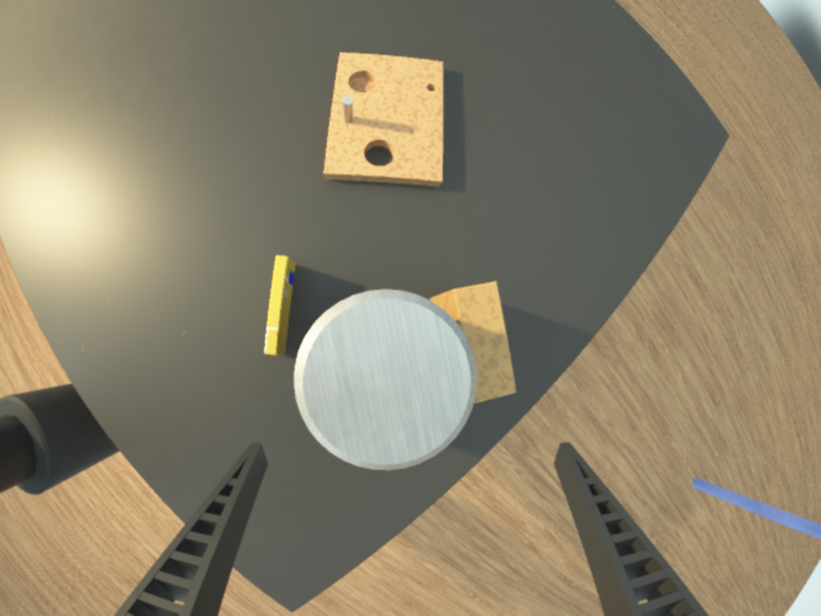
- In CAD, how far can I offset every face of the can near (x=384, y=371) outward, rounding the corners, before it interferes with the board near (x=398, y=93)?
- 8.7 cm.
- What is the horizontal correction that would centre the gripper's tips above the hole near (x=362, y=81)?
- 22.6 cm.
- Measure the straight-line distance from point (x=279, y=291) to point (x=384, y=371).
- 10.6 cm.
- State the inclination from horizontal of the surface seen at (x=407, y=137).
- 0 deg.
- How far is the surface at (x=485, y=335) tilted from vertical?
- 90 deg.
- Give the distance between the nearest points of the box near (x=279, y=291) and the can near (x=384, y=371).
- 2.3 cm.
